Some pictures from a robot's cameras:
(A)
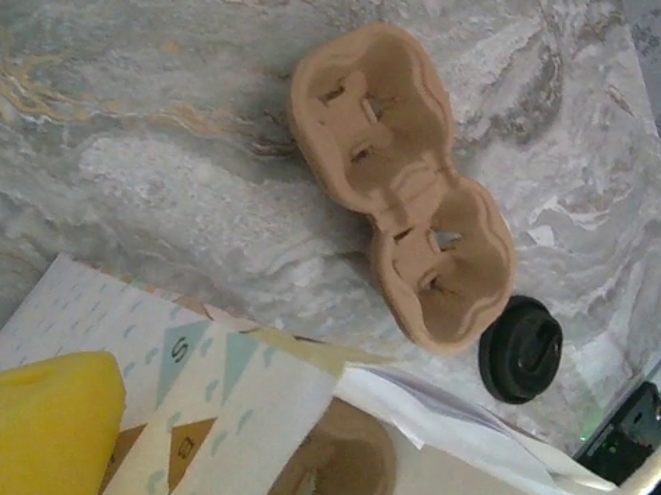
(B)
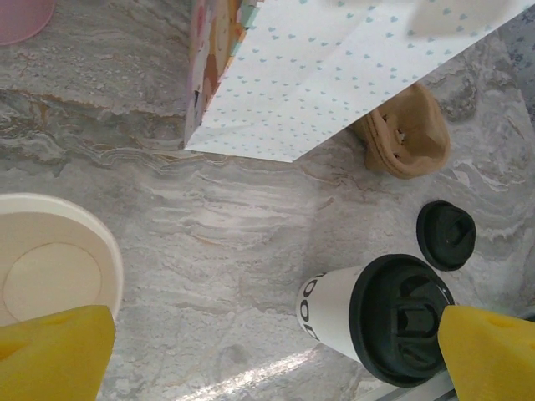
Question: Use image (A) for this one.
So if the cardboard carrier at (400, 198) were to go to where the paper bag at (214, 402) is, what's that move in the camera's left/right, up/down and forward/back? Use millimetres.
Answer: left: 47 mm, down: 36 mm and back: 219 mm

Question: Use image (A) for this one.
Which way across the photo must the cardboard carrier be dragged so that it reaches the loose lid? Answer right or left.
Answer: right

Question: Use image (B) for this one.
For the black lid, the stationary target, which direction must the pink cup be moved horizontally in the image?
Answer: right

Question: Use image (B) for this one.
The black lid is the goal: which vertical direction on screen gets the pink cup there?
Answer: down

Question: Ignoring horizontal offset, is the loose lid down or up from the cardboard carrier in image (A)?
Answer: down

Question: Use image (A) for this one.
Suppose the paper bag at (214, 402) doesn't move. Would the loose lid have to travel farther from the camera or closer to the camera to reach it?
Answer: closer

